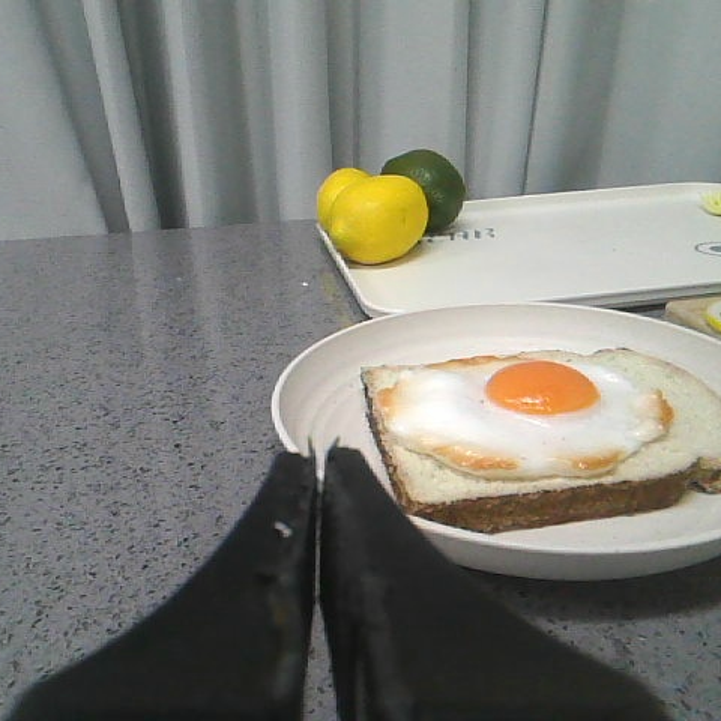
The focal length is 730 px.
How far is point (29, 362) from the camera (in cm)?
41.8
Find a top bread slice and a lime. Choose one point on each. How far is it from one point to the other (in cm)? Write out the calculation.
Top bread slice: pixel (700, 454), depth ~ 25.6 cm
Lime: pixel (437, 176), depth ~ 58.7 cm
Gap in the image plane ~ 16.7 cm
Depth gap = 58.7 - 25.6 = 33.1 cm
Straight-line distance = sqrt(gap in the image plane**2 + depth gap**2) = sqrt(16.7**2 + 33.1**2) = 37.1 cm
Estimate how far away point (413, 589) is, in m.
0.075
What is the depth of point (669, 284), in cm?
43.3
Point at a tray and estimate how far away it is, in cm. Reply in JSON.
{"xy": [637, 247], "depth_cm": 54.9}
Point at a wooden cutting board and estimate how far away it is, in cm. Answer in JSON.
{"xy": [684, 311], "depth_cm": 38.8}
